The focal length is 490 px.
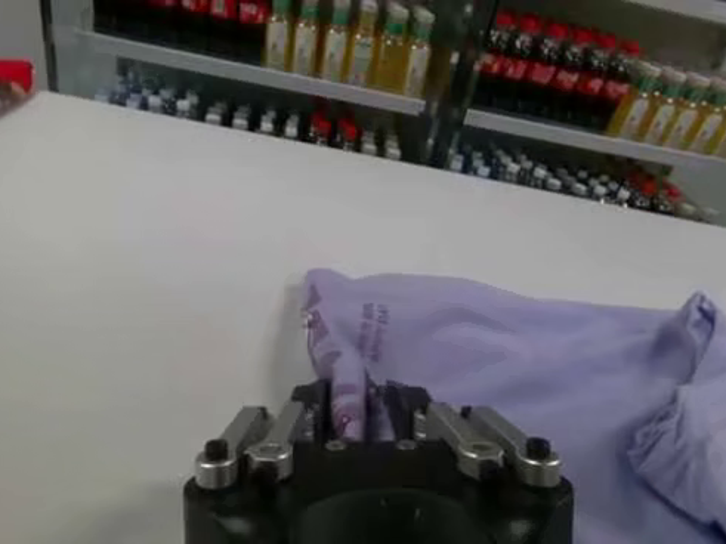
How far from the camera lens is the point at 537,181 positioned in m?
1.43

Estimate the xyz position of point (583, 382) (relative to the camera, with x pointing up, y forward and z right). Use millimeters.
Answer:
(-60, 269, 118)

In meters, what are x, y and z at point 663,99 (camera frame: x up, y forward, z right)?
(0.465, 1.372, 0.809)

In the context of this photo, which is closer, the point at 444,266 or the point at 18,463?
the point at 18,463

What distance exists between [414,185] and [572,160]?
134.7 cm

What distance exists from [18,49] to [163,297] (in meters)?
2.04

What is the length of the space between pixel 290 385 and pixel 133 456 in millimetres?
80

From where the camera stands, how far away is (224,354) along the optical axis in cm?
24.6

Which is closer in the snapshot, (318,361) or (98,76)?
(318,361)

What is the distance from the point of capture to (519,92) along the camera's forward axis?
1351mm

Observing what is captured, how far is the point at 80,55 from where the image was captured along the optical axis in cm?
120.4

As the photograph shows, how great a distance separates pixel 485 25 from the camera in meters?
1.15

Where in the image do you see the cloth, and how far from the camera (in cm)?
(524,370), 26.8 cm

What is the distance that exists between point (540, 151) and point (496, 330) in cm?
150.6

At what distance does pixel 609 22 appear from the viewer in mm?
1559

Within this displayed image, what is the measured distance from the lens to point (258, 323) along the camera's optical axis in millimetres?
273

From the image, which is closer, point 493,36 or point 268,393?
point 268,393

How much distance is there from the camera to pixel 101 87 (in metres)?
1.32
